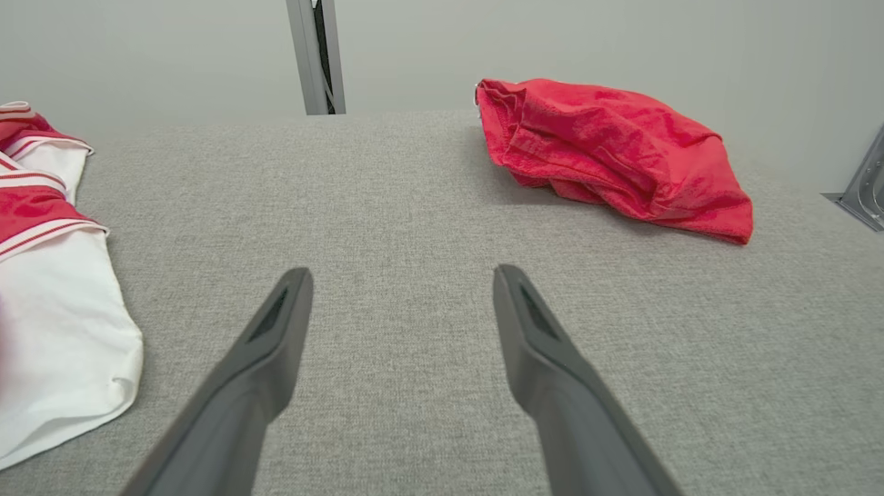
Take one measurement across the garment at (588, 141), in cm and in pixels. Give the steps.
Real size: about 15.8 cm
Edges: (480, 111), (739, 185)
Apparent size = sqrt((739 - 480)^2 + (185 - 111)^2) = 269 px
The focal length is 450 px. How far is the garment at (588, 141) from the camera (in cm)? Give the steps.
Depth = focal length * real size / apparent size = 450 * 15.8 / 269 = 26.4 cm
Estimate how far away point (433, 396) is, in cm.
18.1
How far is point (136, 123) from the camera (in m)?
0.737
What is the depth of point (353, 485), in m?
0.157
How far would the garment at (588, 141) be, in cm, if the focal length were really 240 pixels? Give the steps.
Depth = focal length * real size / apparent size = 240 * 15.8 / 269 = 14.1 cm
